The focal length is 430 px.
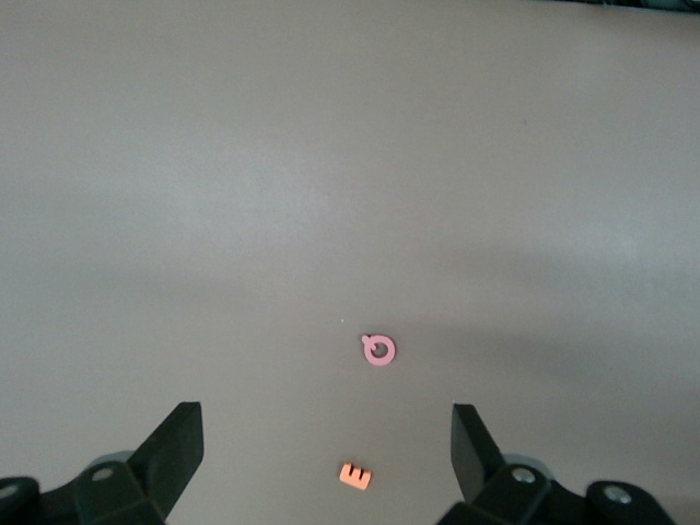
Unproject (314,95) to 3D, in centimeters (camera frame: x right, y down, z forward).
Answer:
(-4.1, -18.0, 44.4)

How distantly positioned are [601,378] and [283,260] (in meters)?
0.357

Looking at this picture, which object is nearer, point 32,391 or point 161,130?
point 161,130

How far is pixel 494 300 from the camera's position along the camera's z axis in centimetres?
44.3

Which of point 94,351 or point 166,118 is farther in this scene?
point 94,351

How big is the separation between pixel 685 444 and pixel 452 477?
24.1 centimetres

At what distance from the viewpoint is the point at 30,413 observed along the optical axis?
1.670 feet

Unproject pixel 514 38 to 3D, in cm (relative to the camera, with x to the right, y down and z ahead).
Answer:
(16.1, -22.8, 42.0)

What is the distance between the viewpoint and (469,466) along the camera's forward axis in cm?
12.5

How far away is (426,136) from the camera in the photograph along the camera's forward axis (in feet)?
1.430

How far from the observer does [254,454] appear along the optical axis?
0.485m

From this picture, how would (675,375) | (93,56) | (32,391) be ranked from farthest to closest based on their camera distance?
1. (32,391)
2. (93,56)
3. (675,375)

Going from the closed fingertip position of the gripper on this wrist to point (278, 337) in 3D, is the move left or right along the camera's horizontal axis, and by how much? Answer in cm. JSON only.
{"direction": "left", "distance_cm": 7.3}

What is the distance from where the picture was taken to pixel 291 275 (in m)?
0.462

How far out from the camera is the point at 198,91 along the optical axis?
455 mm

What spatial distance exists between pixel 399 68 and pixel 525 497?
42.3 cm

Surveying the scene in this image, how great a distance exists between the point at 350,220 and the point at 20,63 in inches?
16.17

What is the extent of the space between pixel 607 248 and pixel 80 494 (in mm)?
466

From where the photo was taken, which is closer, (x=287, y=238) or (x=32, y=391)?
(x=287, y=238)

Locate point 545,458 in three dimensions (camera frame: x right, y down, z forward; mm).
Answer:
(206, 206, 452)

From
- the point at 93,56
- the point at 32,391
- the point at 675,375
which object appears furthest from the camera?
the point at 32,391

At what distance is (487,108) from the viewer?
1.403 feet

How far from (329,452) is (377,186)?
0.299 m

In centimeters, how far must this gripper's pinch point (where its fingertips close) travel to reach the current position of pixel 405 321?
29.7

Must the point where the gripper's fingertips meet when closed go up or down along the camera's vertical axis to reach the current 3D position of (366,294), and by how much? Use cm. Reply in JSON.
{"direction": "up", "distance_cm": 3.3}

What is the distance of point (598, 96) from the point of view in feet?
1.365

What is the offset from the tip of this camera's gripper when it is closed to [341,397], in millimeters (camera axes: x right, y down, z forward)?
(-3, 82, 304)
